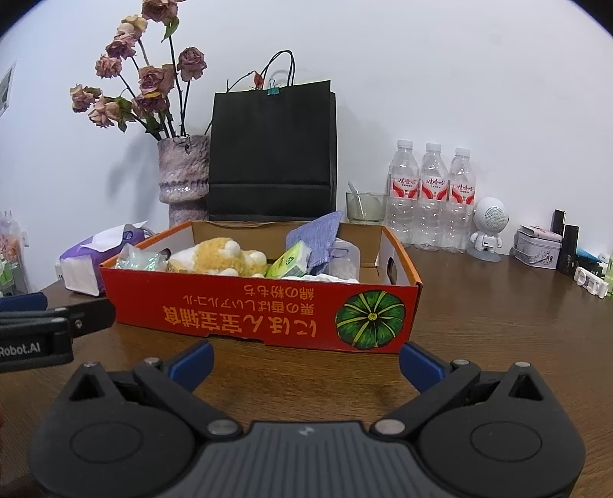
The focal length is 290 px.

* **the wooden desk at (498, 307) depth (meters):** 0.32
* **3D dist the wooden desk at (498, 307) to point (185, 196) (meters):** 0.61
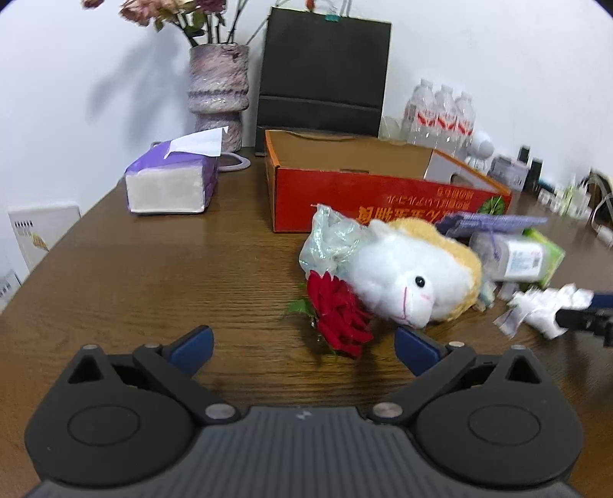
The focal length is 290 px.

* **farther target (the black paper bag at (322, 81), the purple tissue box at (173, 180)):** black paper bag
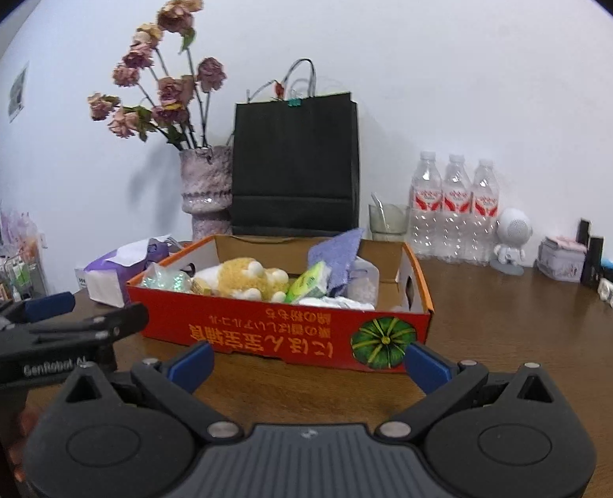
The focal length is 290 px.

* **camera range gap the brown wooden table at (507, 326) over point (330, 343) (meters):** 0.06
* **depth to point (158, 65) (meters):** 0.67
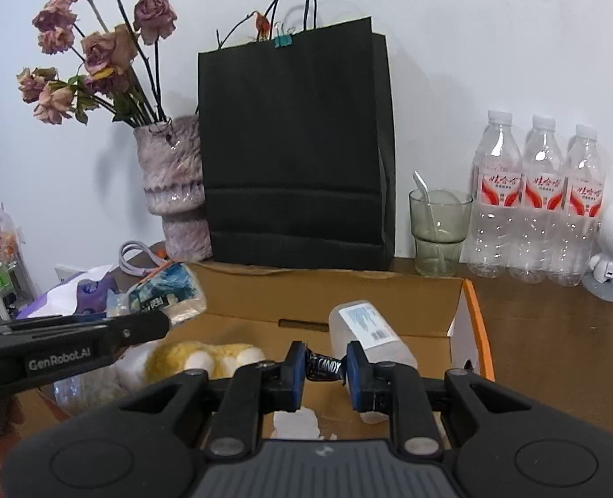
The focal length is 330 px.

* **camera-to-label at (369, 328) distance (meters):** 0.23
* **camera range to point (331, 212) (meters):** 0.39
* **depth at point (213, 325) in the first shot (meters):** 0.26
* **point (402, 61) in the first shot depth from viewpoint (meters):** 0.46
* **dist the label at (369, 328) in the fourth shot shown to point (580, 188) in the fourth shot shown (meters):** 0.34
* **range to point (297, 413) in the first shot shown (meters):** 0.18
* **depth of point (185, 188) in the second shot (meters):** 0.30
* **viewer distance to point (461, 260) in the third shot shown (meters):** 0.56
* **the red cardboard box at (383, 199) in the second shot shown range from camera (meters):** 0.29
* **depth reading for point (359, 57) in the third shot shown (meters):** 0.54
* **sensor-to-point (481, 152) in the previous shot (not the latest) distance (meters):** 0.52
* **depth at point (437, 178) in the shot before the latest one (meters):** 0.53
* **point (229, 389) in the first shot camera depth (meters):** 0.20
